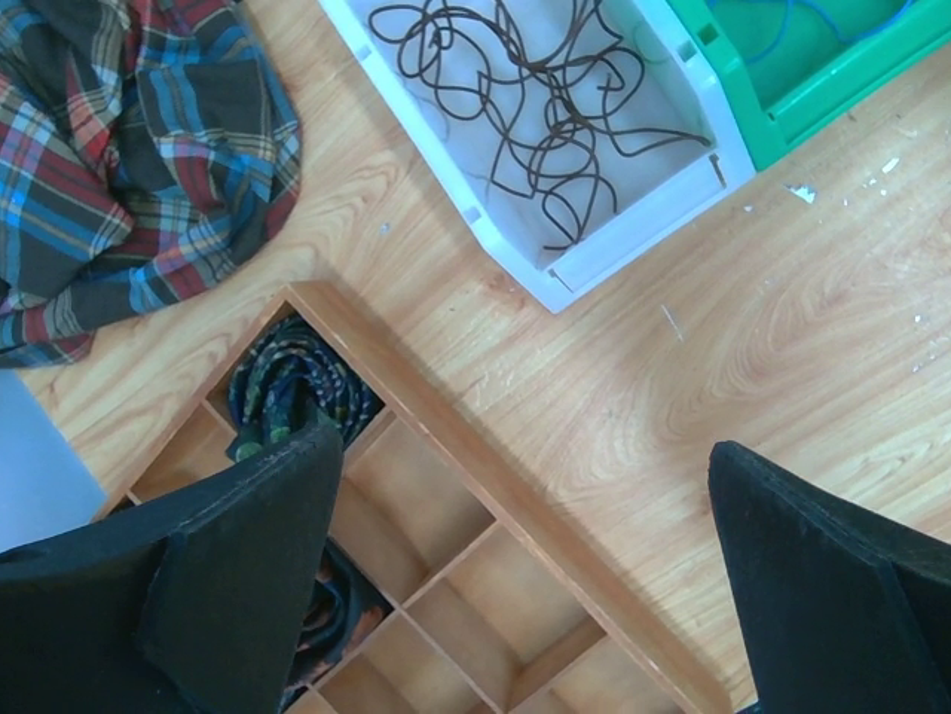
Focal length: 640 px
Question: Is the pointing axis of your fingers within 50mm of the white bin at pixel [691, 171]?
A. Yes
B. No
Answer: B

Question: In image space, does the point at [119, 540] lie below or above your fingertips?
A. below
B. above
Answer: A

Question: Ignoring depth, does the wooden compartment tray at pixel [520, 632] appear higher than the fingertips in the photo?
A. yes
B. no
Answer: B

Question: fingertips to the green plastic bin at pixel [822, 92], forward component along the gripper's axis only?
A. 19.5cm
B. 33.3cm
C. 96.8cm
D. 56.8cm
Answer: A

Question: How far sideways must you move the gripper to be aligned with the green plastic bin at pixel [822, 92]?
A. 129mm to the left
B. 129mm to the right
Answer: B

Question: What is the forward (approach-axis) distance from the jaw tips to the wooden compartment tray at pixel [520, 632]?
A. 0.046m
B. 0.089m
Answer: A

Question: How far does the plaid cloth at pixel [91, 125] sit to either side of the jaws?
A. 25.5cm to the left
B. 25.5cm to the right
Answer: A

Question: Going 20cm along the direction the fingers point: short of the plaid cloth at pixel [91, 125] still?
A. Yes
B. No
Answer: A

